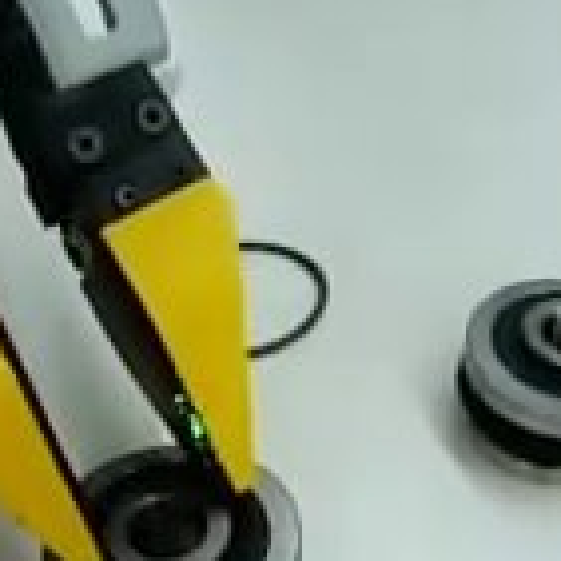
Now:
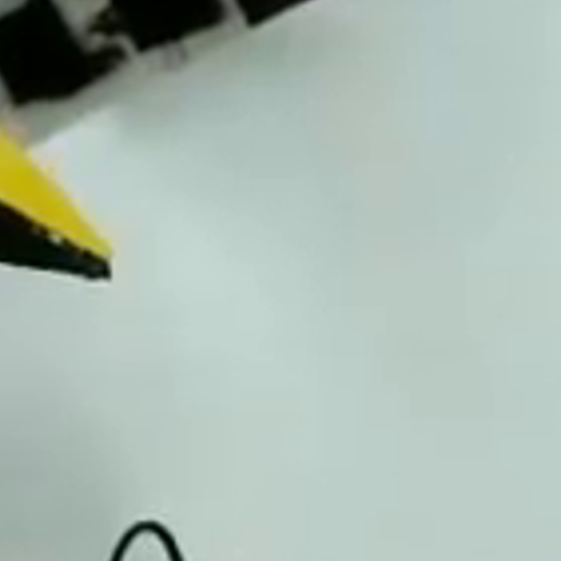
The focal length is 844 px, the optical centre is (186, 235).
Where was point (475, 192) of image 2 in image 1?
[471, 40]
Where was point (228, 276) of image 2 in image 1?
[239, 44]
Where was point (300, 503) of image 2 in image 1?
[275, 203]
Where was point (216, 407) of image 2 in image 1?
[211, 127]
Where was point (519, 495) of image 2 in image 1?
[467, 236]
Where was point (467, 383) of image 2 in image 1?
[437, 156]
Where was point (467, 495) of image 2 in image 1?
[423, 226]
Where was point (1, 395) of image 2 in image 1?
hidden
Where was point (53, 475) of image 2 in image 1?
hidden
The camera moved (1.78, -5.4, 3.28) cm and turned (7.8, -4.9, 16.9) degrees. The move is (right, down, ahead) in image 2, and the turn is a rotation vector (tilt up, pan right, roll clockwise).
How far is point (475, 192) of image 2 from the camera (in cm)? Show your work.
In image 1: (471, 40)
Lens distortion: too large to triangulate
Depth by eye ≈ 28.3 cm
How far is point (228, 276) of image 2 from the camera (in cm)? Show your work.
In image 1: (239, 44)
Lens distortion: small
Without the rotation = (239, 44) rotated by (-7.8, 4.9, -16.9) degrees = (269, 142)
Disparity in y = 142 − 276 = -134 px
Pixels from centre = 142 − 235 = -93 px
Depth = (focal length × move down − pixels from centre × move ahead) ÷ disparity = (844 × (-5.4) − (-93) × 3.28) ÷ (-134) = (-4557.6 − (-305.04)) ÷ (-134) = -4252.56 ÷ (-134) = 31.7 cm
